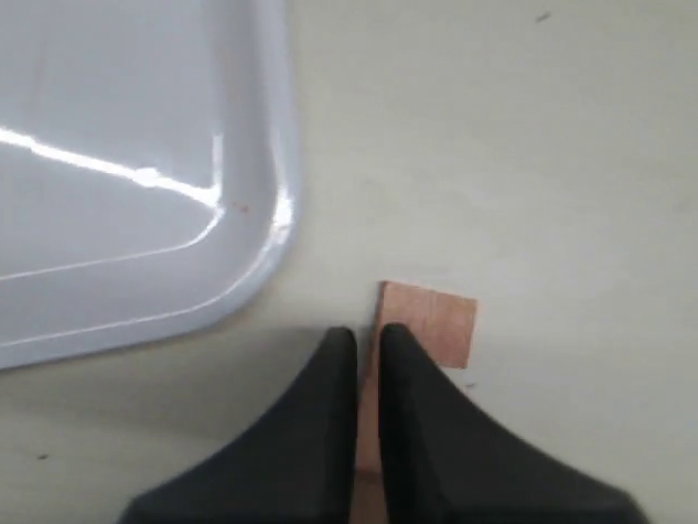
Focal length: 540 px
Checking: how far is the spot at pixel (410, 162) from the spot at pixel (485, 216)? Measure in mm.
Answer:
26 mm
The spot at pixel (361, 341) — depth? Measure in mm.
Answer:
146 mm
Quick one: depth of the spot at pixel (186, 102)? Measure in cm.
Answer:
14.1 cm
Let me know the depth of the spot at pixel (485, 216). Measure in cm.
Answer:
15.3 cm
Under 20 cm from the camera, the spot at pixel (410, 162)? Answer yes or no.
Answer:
yes
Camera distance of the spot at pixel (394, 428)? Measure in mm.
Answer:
92 mm
